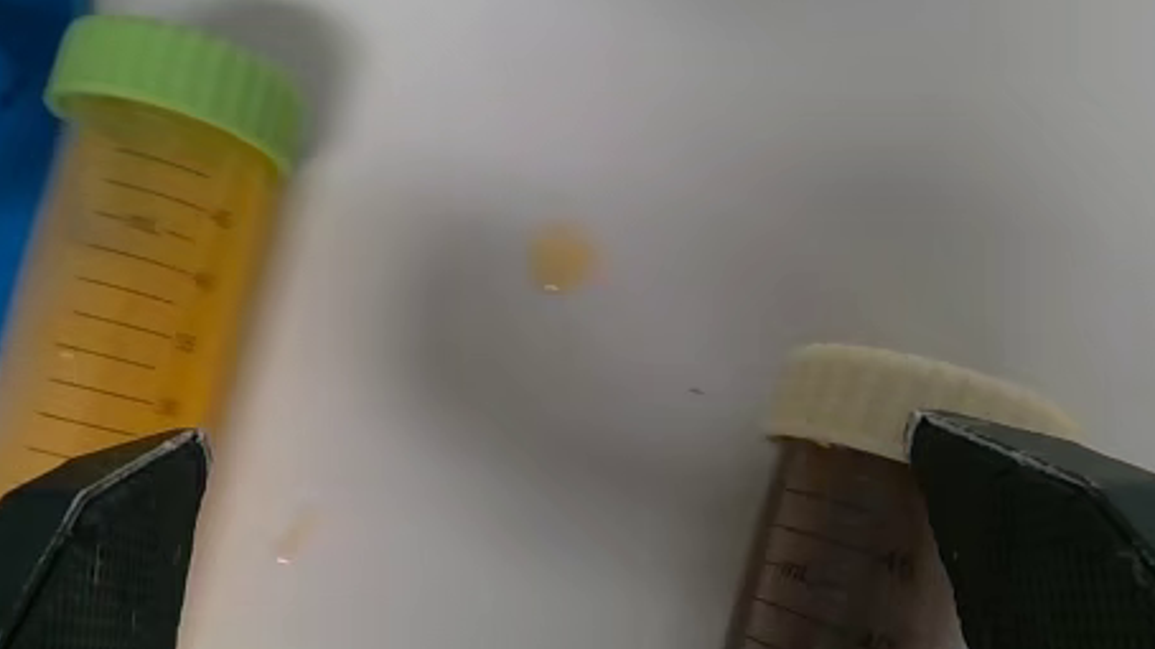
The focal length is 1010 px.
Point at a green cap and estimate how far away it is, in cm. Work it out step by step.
Location: (166, 67)
Endpoints: (60, 56), (302, 117)
Size in pixels = sqrt((302 - 60)^2 + (117 - 56)^2) = 250 px
Actual size: about 3.3 cm
Depth = focal length * actual size / size in pixels = 1010 * 3.3 / 250 = 13.3 cm
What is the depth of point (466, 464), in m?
0.146
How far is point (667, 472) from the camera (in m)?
0.141
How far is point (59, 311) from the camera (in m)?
0.133
